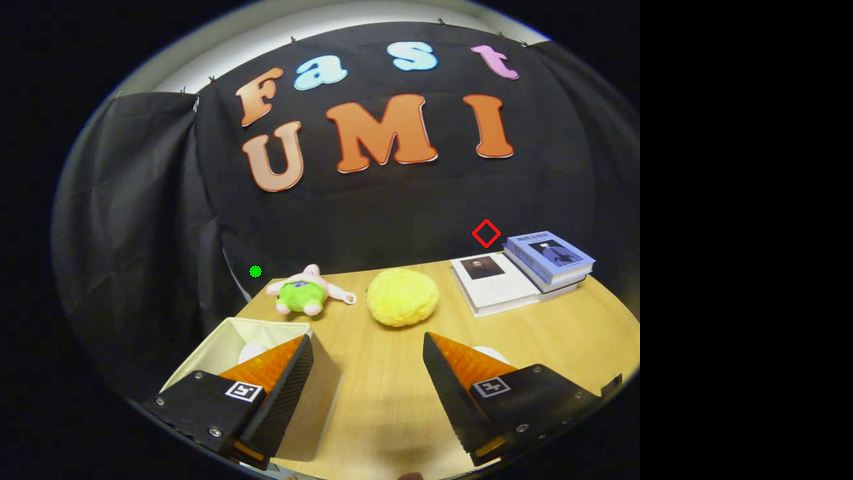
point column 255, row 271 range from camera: 111.7 cm
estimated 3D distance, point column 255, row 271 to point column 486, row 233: 108.5 cm
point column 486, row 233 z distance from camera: 63.7 cm
